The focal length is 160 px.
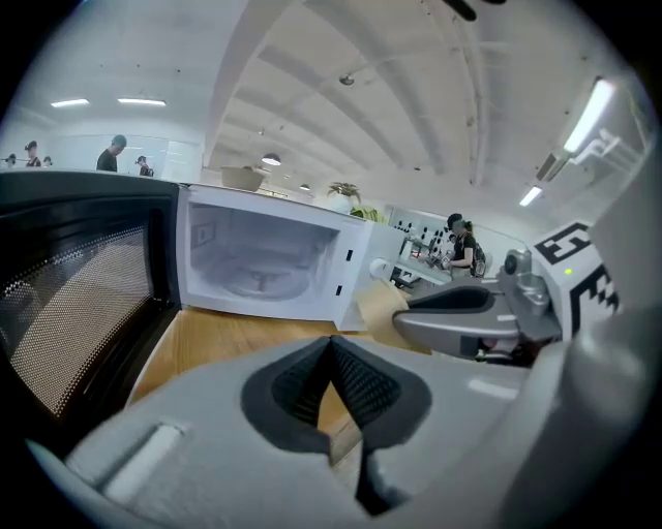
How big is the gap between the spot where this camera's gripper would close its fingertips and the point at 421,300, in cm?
8.7

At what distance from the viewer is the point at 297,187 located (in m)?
5.59

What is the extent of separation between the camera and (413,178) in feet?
14.44

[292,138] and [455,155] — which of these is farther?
[292,138]

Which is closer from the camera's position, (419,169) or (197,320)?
(197,320)

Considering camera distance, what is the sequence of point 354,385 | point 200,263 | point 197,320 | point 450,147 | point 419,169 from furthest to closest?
point 419,169 → point 450,147 → point 200,263 → point 197,320 → point 354,385

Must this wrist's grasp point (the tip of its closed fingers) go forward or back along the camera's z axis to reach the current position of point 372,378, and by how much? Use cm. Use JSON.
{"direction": "back", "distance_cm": 5.0}

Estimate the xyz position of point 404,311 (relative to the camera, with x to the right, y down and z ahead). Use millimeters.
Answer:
(67, 46, 130)

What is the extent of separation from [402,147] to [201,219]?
15.760 ft

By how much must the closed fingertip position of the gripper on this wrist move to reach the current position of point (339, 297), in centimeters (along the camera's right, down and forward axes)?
(1.2, 2.5, 21.8)

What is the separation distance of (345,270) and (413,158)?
5130mm

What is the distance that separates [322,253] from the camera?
1.208 ft

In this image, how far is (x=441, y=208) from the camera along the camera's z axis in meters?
4.13

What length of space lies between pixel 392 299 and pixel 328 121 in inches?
175.25

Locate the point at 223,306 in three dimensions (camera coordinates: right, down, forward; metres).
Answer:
(-0.213, 0.093, 0.271)

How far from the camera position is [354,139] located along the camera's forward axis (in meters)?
3.66

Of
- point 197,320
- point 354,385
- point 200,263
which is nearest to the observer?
point 354,385

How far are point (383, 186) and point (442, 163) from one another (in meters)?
2.09

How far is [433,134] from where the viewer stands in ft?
8.17

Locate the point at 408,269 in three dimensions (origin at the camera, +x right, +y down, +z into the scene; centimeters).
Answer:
(79.7, 9.1, 150.4)

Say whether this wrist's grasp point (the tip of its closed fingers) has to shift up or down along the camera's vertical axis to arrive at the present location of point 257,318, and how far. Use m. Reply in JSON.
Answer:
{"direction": "down", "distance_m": 0.072}

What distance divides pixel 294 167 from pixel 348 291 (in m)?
6.27

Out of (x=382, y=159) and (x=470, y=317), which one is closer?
(x=470, y=317)

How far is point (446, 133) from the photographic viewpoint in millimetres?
2288

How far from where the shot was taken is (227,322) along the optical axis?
266 millimetres

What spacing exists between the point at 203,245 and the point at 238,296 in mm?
183

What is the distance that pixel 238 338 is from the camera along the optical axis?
0.801ft
